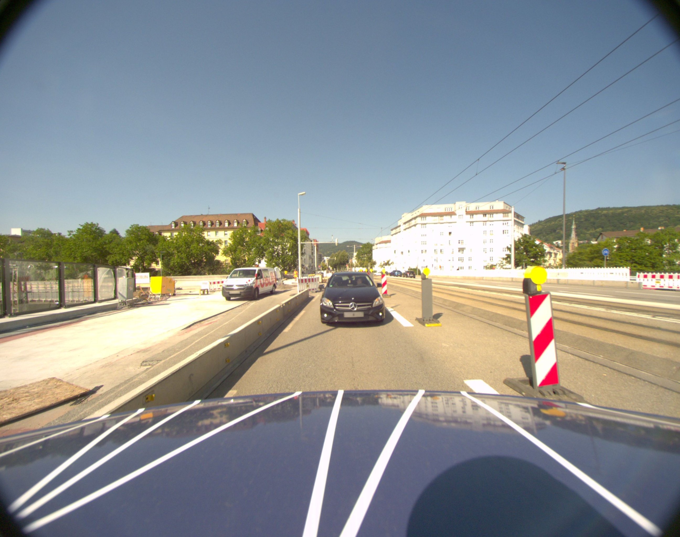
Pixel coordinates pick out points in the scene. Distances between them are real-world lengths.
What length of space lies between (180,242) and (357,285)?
7247 cm

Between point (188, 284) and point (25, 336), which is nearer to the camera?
point (25, 336)

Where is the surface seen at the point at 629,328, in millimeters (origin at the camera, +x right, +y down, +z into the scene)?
(6471, 1289, 5363)

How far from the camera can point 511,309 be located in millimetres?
8018

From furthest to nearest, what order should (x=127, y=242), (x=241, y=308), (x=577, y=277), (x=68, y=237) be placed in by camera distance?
1. (x=68, y=237)
2. (x=127, y=242)
3. (x=577, y=277)
4. (x=241, y=308)

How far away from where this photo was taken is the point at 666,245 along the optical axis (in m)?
50.9

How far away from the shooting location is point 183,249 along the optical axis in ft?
206

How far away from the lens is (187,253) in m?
63.0

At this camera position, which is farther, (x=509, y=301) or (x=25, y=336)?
(x=509, y=301)

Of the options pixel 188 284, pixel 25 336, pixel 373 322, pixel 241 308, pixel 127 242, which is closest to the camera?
pixel 373 322

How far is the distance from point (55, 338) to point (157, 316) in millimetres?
3346

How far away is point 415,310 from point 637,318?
572 centimetres

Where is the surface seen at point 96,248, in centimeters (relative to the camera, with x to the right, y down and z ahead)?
(-6907, -638, 6743)

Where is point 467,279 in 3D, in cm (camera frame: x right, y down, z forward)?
(1964, 130, 3731)

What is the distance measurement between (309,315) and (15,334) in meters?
8.47

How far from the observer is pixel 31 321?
7576 millimetres

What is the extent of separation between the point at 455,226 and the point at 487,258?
14.1 metres

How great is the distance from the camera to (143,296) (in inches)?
631

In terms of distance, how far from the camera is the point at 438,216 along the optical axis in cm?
7902

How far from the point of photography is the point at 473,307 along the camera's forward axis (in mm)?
8349

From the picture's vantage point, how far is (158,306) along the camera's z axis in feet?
42.3

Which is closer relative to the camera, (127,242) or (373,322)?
(373,322)

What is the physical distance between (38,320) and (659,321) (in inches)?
697
